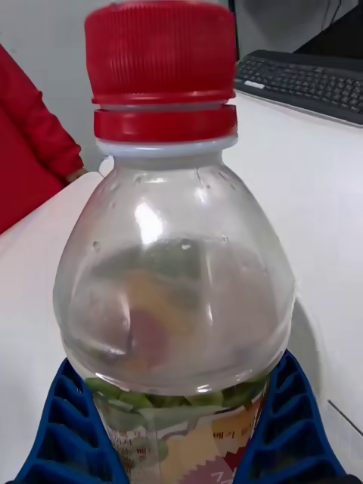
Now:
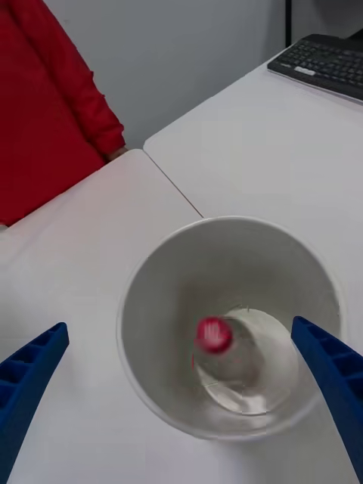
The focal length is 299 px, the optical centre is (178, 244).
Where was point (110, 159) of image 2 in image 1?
[68, 181]
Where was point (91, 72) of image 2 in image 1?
[40, 92]
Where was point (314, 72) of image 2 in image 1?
[263, 86]
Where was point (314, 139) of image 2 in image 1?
[271, 150]
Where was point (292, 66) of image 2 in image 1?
[242, 80]
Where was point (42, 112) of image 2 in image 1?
out of view
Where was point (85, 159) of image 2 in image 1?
[40, 184]
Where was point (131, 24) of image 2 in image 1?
[81, 44]
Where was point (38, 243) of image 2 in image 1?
out of view
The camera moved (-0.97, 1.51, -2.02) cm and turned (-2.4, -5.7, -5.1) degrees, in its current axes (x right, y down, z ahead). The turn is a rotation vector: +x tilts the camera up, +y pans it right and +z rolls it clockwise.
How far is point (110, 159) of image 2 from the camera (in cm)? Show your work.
Same point in image 1: (68, 181)
Lens distortion: small
Without the rotation = (68, 181) rotated by (2.4, 5.7, 5.1) degrees = (106, 162)
Parallax in x = 106 - 110 = -4 px, too small to triangulate
Depth by eye ≈ 88.1 cm
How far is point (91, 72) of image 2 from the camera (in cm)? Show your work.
Same point in image 1: (40, 92)
Lens distortion: small
Without the rotation = (40, 92) rotated by (2.4, 5.7, 5.1) degrees = (86, 72)
Parallax in x = 86 - 91 = -5 px, too small to triangulate
Depth by eye ≈ 78.9 cm
